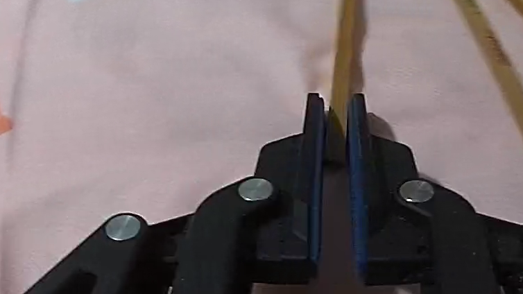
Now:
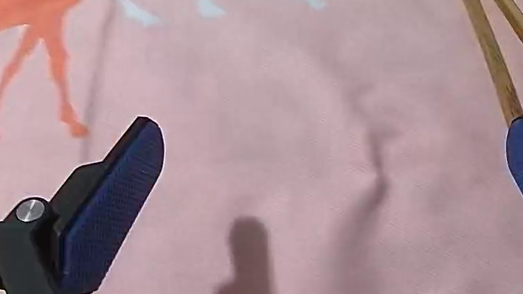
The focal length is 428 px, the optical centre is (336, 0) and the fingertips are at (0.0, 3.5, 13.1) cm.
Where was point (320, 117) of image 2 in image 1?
[273, 81]
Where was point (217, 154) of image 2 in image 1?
[154, 135]
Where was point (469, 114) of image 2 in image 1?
[448, 63]
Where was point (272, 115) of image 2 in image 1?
[217, 84]
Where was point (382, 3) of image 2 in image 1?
out of view
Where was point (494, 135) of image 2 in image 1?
[481, 83]
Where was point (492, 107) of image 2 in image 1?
[472, 55]
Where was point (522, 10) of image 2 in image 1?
out of view
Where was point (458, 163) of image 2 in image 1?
[445, 117]
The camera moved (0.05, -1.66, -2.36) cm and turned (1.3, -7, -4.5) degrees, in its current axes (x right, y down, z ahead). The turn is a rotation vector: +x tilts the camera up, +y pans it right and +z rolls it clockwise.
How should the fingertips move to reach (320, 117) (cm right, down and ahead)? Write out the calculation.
Match in image 1: (273, 81)
Lens distortion: small
Corrected for the turn = (273, 81) rotated by (-1.3, 7, 4.5) degrees = (319, 87)
Shift in y = 87 − 117 = -30 px
Pixels from centre = 87 − 0 = 87 px
Depth = (focal length × move down − pixels from centre × move ahead) ÷ shift = (428 × (-1.66) − 87 × (-2.36)) ÷ (-30) = (-710.48 − (-205.32)) ÷ (-30) = -505.16 ÷ (-30) = 16.8 cm
Right of the camera = (x − centre x) × depth ÷ focal length = (320 − 336) × 16.8 ÷ 428 = -0.6 cm
Down from the camera = (y − centre y) × depth ÷ focal length = (117 − 0) × 16.8 ÷ 428 = 4.6 cm
Offset = (right, down, depth) − fingertips = (-0.6, 4.6, 16.8) − (0.0, 3.5, 13.1) = (-0.6, 1.1, 3.7) cm
Is that point where the fingertips would close? no
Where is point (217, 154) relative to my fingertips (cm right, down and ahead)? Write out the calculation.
Match in image 1: (154, 135)
Lens distortion: significant, but it mostly cancels in the depth
Corrected for the turn = (154, 135) rotated by (-1.3, 7, 4.5) degrees = (202, 127)
Shift in y = 127 − 154 = -27 px
Pixels from centre = 127 − 0 = 127 px
Depth = (focal length × move down − pixels from centre × move ahead) ÷ shift = (428 × (-1.66) − 127 × (-2.36)) ÷ (-27) = (-710.48 − (-299.72)) ÷ (-27) = -410.76 ÷ (-27) = 15.2 cm
Right of the camera ≈ -4.6 cm
Down from the camera ≈ 5.9 cm
Offset = (right, down, depth) − fingertips = (-4.6, 5.9, 15.2) − (0.0, 3.5, 13.1) = (-4.6, 2.4, 2.1) cm
Is that point where the fingertips would close? no
